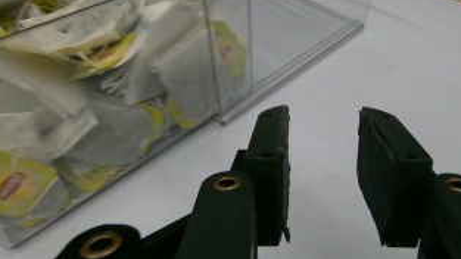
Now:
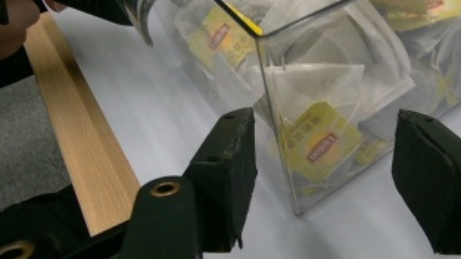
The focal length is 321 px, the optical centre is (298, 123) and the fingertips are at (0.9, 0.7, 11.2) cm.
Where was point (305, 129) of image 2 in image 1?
out of view
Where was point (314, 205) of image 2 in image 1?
[32, 236]
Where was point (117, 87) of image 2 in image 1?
out of view
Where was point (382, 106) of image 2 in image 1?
[73, 143]
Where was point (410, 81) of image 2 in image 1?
[91, 119]
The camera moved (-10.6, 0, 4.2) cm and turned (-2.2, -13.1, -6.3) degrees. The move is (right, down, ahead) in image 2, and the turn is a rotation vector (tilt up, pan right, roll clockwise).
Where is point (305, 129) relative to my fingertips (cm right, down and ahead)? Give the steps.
In image 1: out of view, so can't triangulate
Depth by eye ≈ 12.1 cm
Right of the camera = (x − centre x) × depth / focal length = (305 − 298) × 12.1 / 321 = 0.3 cm
Down from the camera = (y − centre y) × depth / focal length = (129 − 123) × 12.1 / 321 = 0.2 cm
Offset = (right, down, depth) − fingertips = (0.3, 0.2, 12.1) − (0.9, 0.7, 11.2) = (-0.6, -0.5, 0.9) cm
Between the fingers? maybe
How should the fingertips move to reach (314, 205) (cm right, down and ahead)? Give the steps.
In image 1: (32, 236)
Lens distortion: small
With the camera's turn undone = (32, 236) rotated by (2.2, 13.1, 6.3) degrees = (131, 186)
Shift in x = 131 − 314 = -183 px
Pixels from centre = 131 − 298 = -167 px
Depth = (focal length × move right − pixels from centre × move ahead) / shift = (321 × (-10.6) − (-167) × 4.2) / (-183) = (-3402.6 − (-701.4)) / (-183) = -2701.2 / (-183) = 14.8 cm
Right of the camera = (x − centre x) × depth / focal length = (314 − 298) × 14.8 / 321 = 0.7 cm
Down from the camera = (y − centre y) × depth / focal length = (205 − 123) × 14.8 / 321 = 3.8 cm
Offset = (right, down, depth) − fingertips = (0.7, 3.8, 14.8) − (0.9, 0.7, 11.2) = (-0.2, 3.1, 3.6) cm
Between the fingers? no
